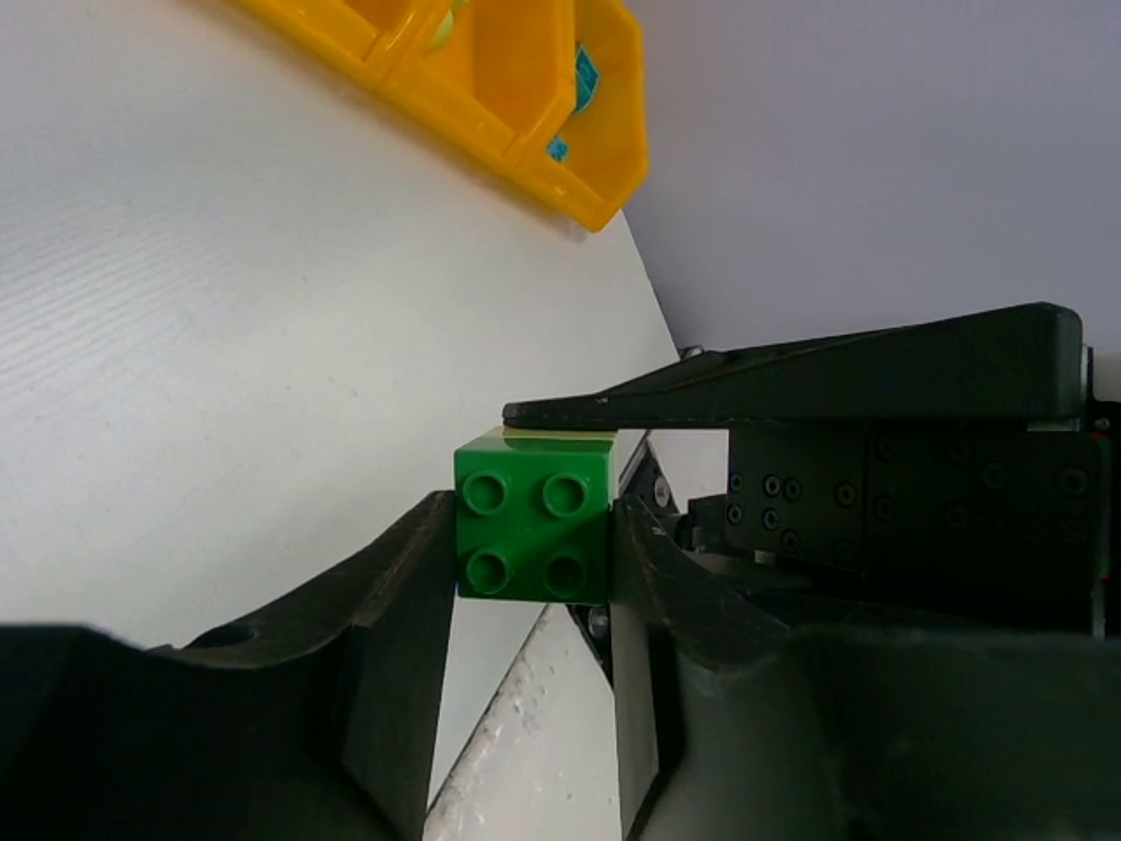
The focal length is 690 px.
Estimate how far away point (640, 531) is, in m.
0.119
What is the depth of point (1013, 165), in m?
0.571
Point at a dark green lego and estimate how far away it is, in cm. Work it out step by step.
Pixel: (535, 521)
Opposite edges: (455, 511), (605, 519)
Apparent size = sqrt((605 - 455)^2 + (519 - 511)^2) = 150 px
True size: about 3.0 cm
Depth = focal length * true size / apparent size = 690 * 3.0 / 150 = 13.8 cm
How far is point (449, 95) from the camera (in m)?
0.418
